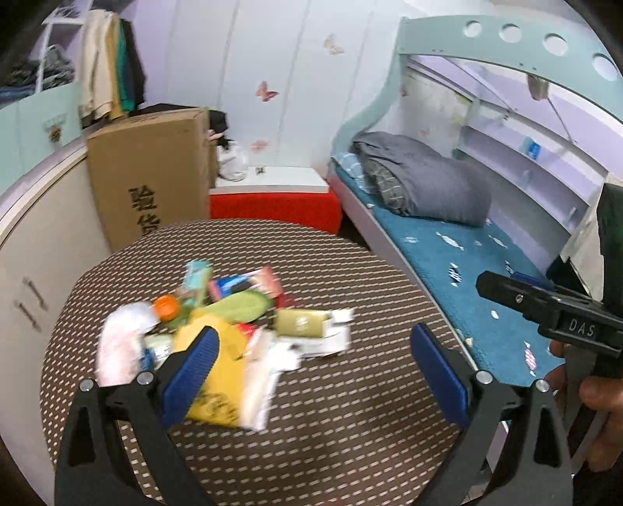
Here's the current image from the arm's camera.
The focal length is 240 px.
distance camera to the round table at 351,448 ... 17.4 centimetres
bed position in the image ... 448,265
